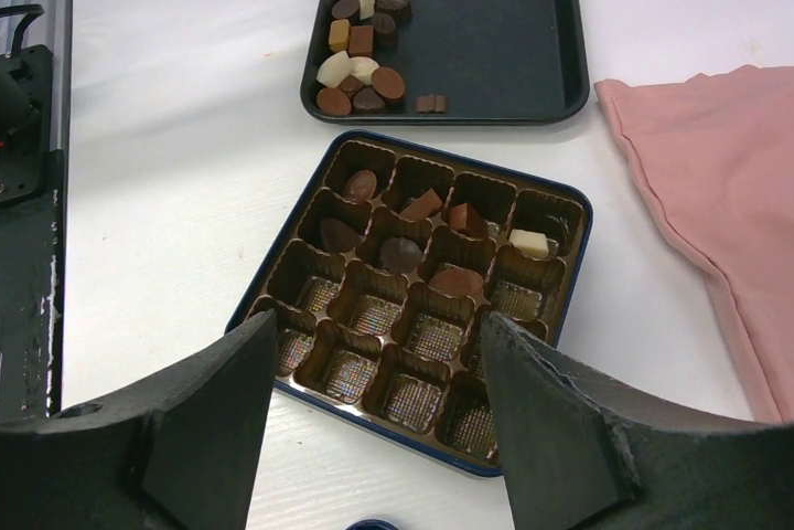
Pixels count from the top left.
Along the tool's pointing axis, how far past the tip is the chocolate at (399, 253)?
0.136 meters forward.
From where this photo was taken, how far away is the tray at (403, 378)?
The camera is 0.312 meters from the tray at (403, 378).
What's the left-right separation from the fingertips to the tray at (403, 378)?
Maybe 0.015 meters right.
does the gripper need to shift left to line up with the chocolate at (399, 253)
no
